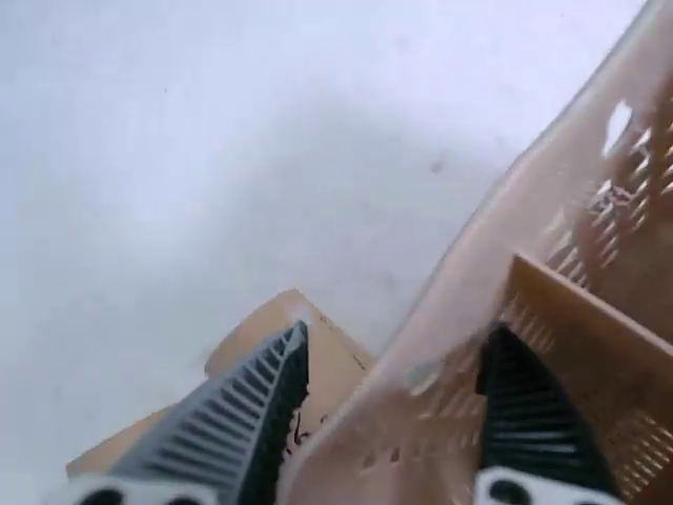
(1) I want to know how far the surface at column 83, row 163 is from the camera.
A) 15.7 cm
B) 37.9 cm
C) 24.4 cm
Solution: C)
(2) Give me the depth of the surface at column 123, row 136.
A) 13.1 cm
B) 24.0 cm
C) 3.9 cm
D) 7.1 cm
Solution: B)
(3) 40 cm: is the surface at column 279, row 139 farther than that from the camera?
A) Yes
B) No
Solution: B)
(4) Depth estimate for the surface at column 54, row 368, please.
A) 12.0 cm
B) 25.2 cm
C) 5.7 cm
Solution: B)
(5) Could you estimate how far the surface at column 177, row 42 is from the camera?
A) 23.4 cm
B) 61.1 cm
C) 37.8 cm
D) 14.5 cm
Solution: A)
